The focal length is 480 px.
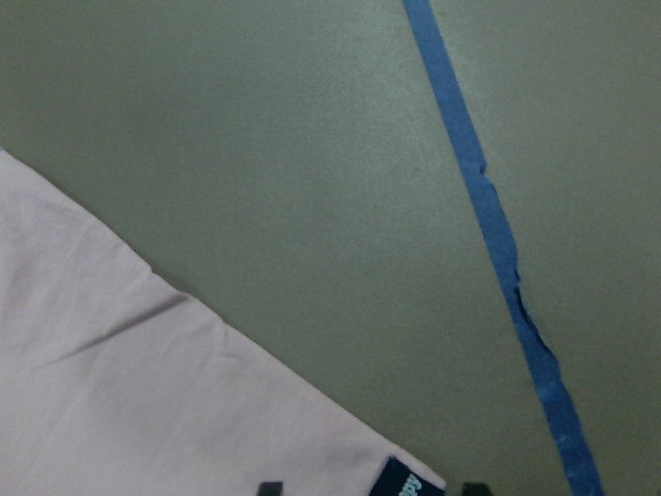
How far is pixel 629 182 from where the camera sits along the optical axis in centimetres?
17.3

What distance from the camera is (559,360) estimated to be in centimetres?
16.4

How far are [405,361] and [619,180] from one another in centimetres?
10.2

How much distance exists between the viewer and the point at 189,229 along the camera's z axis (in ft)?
0.625

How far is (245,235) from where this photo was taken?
7.37 inches

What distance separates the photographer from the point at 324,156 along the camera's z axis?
189 millimetres

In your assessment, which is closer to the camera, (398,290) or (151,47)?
(398,290)

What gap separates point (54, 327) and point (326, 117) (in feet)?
0.445

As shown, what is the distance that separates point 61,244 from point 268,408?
107 mm

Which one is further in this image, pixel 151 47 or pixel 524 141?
pixel 151 47

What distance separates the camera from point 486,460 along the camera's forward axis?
0.160 meters

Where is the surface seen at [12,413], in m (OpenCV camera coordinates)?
(-0.121, 0.063, 0.180)

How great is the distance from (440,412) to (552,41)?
0.485 ft

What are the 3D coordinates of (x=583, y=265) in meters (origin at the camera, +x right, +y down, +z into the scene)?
(0.089, 0.007, 0.169)

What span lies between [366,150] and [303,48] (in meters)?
0.054

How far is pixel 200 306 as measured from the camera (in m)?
0.184

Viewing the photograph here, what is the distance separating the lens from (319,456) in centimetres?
16.7

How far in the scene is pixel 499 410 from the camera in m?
0.163

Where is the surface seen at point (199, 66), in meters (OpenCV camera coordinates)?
(-0.057, -0.077, 0.205)

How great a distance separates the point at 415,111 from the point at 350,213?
0.159ft

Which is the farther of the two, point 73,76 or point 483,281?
point 73,76
